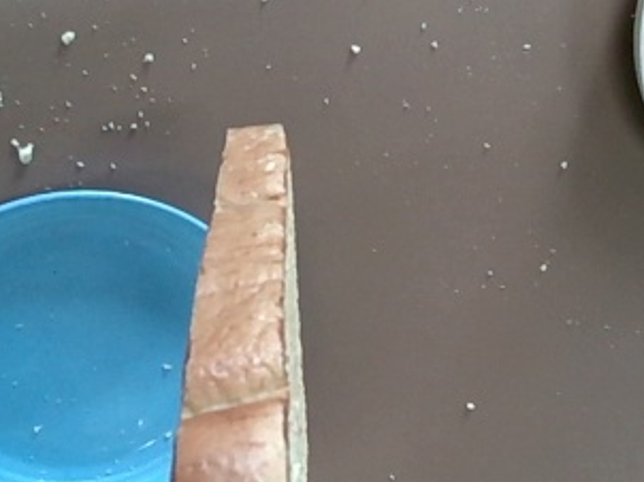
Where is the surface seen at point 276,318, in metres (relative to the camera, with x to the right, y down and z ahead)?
(-0.008, 0.014, 0.144)

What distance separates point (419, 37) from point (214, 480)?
1.077 ft

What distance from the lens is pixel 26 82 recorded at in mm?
364

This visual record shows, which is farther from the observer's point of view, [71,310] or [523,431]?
[523,431]

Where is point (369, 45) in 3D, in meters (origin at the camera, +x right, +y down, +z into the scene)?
(0.023, -0.097, 0.409)

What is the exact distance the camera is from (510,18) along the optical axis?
0.43 metres

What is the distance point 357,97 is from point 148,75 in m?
0.10

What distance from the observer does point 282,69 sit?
1.309ft

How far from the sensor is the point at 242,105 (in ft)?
1.31

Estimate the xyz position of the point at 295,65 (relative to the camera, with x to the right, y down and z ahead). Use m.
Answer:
(-0.013, -0.085, 0.400)

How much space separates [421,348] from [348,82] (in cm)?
16.8

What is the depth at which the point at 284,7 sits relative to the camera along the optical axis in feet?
1.27

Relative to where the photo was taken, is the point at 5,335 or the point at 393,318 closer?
the point at 5,335

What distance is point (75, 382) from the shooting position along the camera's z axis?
16.69 inches

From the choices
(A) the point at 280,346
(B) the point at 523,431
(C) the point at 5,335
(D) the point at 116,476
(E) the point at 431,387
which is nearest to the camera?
(A) the point at 280,346

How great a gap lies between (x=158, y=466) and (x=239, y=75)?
0.22 metres

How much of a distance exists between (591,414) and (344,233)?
23.2cm

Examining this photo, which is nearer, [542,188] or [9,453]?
[9,453]

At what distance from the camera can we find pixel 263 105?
40.3 cm

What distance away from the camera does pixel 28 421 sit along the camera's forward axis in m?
0.42

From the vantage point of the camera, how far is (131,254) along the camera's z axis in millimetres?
402

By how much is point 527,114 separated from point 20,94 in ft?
0.86

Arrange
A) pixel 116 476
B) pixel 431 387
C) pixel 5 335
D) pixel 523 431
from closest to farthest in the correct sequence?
pixel 5 335, pixel 116 476, pixel 431 387, pixel 523 431
